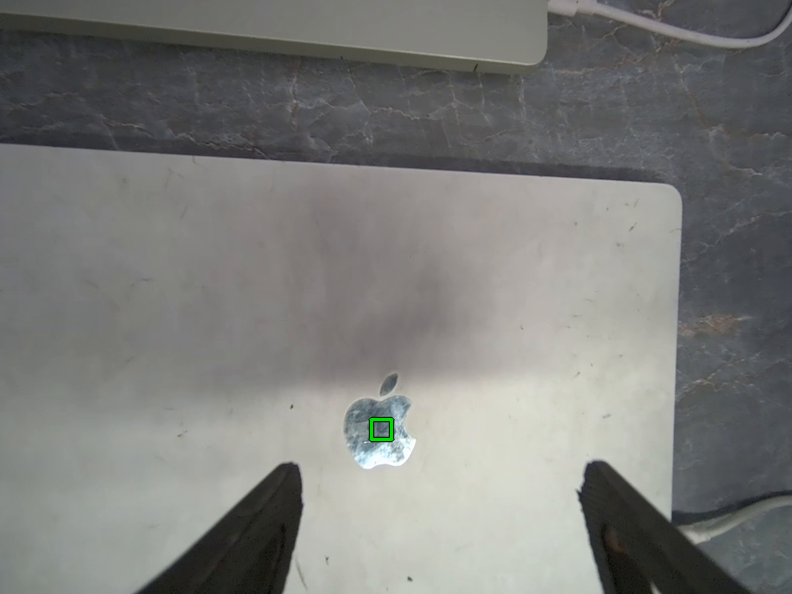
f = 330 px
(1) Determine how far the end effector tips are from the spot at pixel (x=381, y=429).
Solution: 5.7 cm
